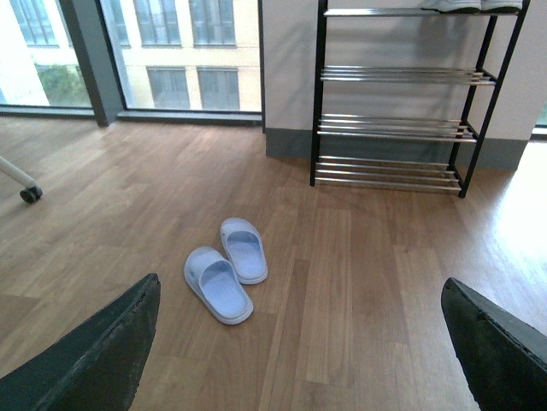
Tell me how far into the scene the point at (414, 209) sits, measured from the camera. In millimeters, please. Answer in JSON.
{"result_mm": 1061}
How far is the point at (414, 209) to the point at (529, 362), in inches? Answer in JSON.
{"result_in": 42.0}
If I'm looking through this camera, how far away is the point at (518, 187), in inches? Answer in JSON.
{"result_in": 45.9}
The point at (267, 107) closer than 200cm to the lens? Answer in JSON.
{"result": true}
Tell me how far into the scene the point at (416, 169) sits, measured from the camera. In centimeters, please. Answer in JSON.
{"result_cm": 125.5}
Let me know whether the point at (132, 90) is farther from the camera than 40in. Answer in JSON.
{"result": true}
